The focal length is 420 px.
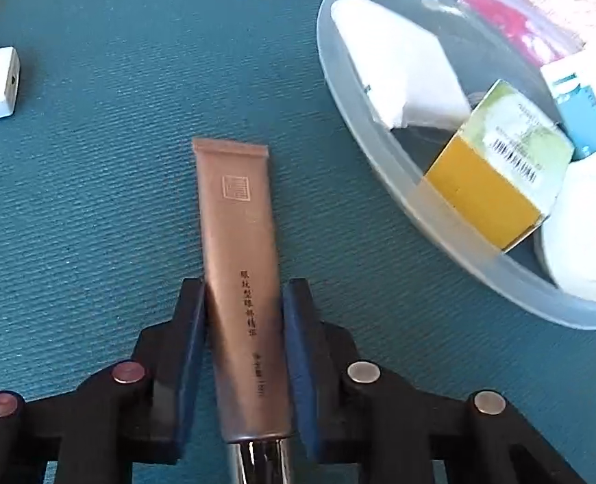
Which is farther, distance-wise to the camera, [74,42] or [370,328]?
[74,42]

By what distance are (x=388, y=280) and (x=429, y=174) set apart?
4.2cm

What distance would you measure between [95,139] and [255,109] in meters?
0.07

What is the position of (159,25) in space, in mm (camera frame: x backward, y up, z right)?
(-193, 113, -71)

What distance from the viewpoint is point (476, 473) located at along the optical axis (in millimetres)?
62

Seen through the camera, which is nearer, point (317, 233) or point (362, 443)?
point (362, 443)

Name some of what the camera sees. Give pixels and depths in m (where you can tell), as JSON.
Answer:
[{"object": "yellow-and-green carton", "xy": [498, 166], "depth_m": 0.131}, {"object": "clear plastic bowl", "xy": [385, 166]}, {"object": "brown cosmetic tube", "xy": [241, 276], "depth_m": 0.119}, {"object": "white packet", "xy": [392, 64], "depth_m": 0.141}, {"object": "white round lid", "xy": [590, 228], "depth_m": 0.152}]

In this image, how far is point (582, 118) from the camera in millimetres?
193

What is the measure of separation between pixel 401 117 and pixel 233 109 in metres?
0.07

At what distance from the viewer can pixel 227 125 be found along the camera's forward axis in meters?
0.17

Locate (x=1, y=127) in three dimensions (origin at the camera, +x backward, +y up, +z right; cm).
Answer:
(-14.0, 4.5, -12.3)

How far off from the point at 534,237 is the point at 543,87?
0.11 meters

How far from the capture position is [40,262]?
0.12m

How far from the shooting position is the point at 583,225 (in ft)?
0.50

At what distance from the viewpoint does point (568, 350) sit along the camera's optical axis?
0.15 meters

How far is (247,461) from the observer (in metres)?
0.10

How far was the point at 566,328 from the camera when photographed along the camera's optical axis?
15.9 cm

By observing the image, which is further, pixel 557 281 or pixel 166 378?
pixel 557 281
